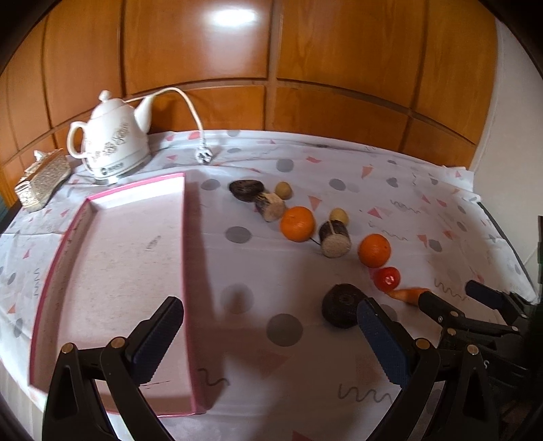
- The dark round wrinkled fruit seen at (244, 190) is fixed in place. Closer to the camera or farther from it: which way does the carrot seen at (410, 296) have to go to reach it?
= farther
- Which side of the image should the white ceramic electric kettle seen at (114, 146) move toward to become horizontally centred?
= right
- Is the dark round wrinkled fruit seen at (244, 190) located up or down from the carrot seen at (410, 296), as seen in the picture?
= up
